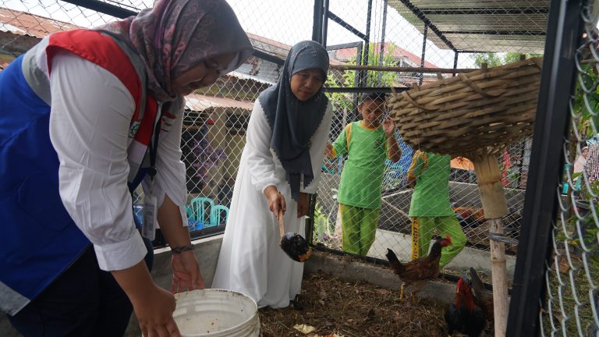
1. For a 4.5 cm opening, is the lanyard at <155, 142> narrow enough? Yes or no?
yes
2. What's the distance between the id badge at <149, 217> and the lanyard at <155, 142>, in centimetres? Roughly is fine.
In the real scene, the id badge at <149, 217> and the lanyard at <155, 142> are separated by 21 cm, point to point.
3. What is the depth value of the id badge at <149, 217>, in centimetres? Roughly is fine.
The estimated depth of the id badge at <149, 217> from the camera is 115 cm.
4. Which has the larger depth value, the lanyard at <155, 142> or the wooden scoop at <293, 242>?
Checking the lanyard at <155, 142> against the wooden scoop at <293, 242>, the farther from the camera turns out to be the wooden scoop.
